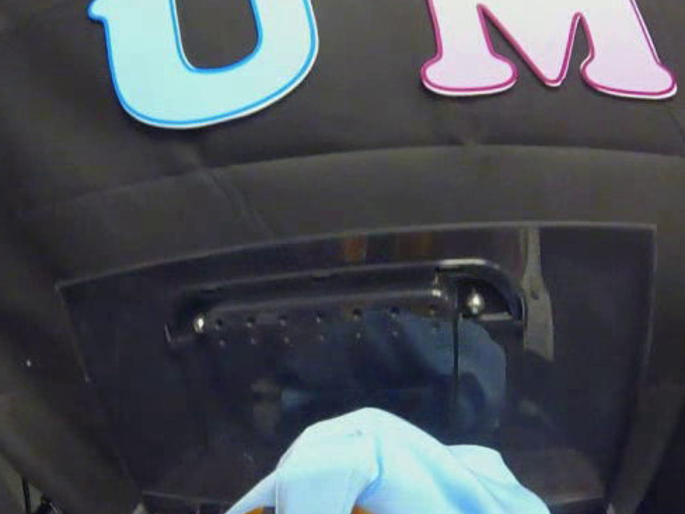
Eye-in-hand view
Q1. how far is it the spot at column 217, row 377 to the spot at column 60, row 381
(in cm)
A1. About 64.6 cm.

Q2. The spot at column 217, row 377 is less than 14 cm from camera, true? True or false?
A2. False.

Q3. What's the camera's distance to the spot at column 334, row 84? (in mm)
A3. About 513 mm.

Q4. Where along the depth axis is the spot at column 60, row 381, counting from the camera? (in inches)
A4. About 27.3 in.

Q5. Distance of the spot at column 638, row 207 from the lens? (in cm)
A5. About 50.5 cm.

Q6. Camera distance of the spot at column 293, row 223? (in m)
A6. About 0.556 m.

